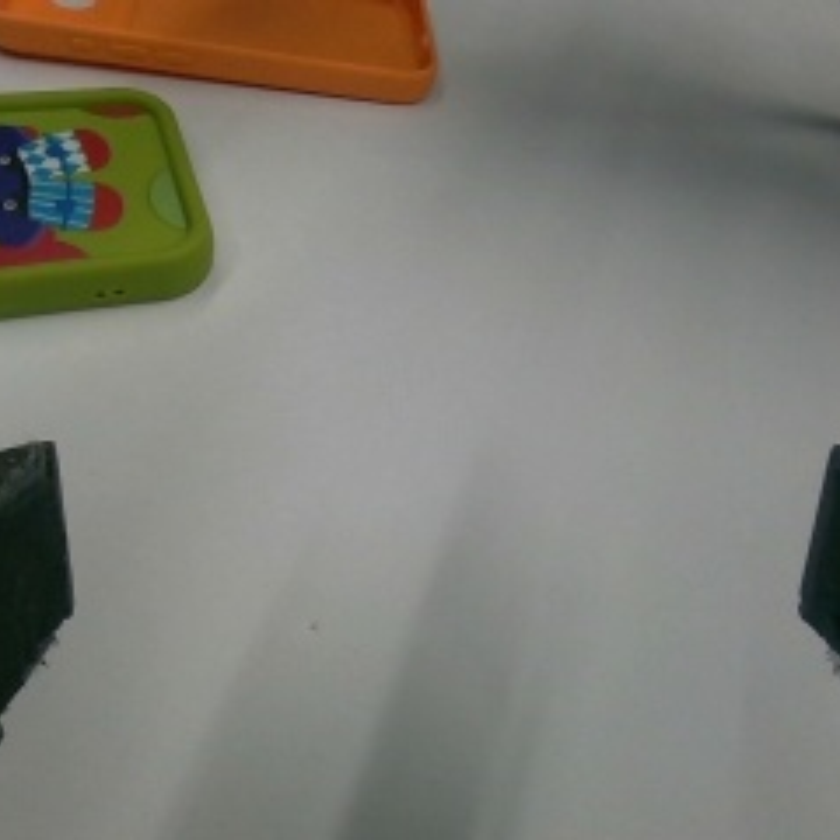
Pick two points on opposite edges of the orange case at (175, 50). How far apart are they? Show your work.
Physical span ~ 14.1 cm
Endpoints: (12, 50), (432, 50)
Span in the image = 432 - 12 = 420 px
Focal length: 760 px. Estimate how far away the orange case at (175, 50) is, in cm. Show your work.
Distance = focal length * physical span / span in the image = 760 * 14.1 / 420 = 25.5 cm
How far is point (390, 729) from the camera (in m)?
0.142
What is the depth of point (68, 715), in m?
0.134
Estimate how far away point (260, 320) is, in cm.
19.4
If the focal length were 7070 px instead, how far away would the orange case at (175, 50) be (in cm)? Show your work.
Distance = focal length * physical span / span in the image = 7070 * 14.1 / 420 = 237.3 cm
